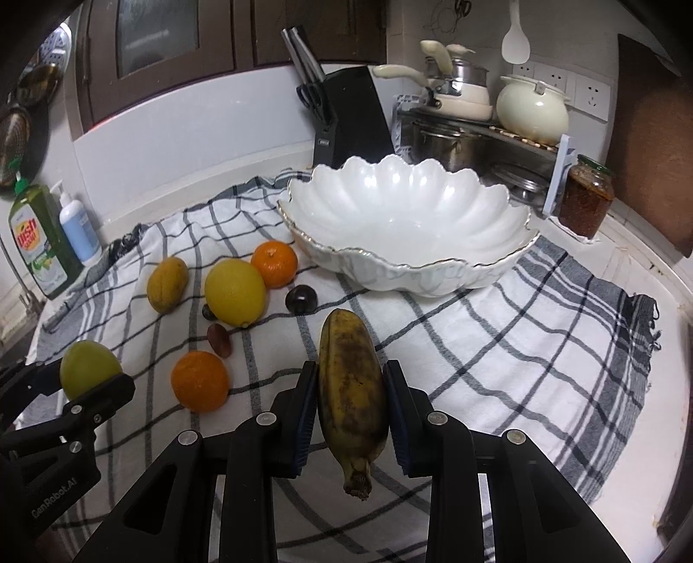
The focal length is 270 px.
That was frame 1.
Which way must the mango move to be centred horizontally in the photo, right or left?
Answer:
right
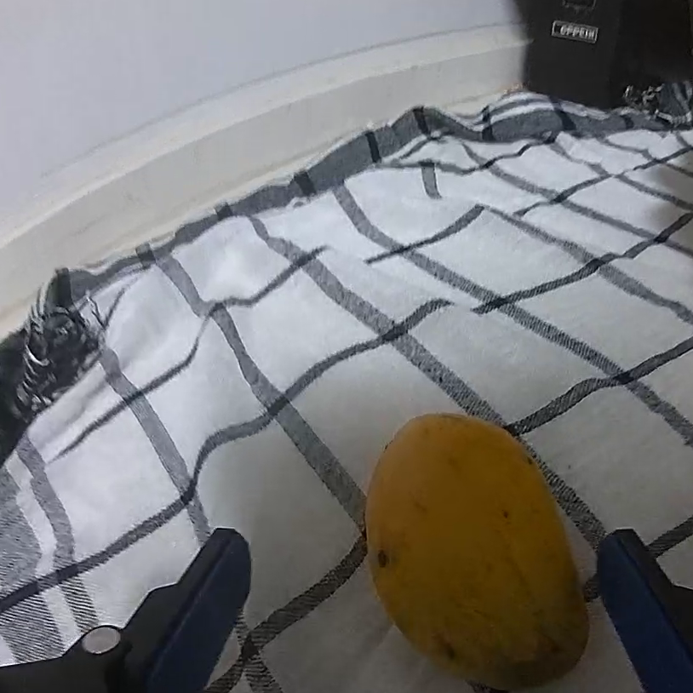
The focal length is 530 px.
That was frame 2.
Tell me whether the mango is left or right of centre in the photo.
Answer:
right
